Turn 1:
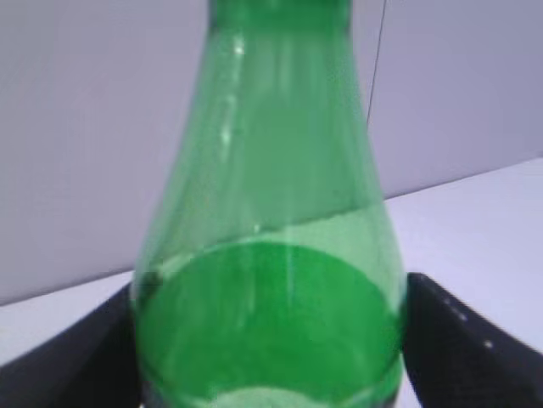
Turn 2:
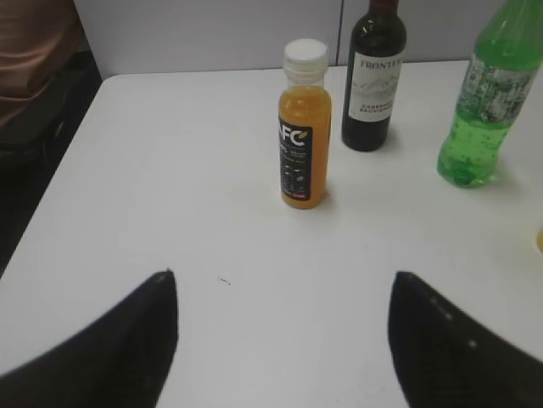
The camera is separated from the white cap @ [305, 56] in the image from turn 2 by 348 millimetres.
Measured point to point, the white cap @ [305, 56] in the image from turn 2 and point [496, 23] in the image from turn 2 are 179 millimetres apart.
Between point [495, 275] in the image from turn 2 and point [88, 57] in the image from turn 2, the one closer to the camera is point [495, 275] in the image from turn 2.
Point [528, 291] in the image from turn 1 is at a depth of 362 millimetres.
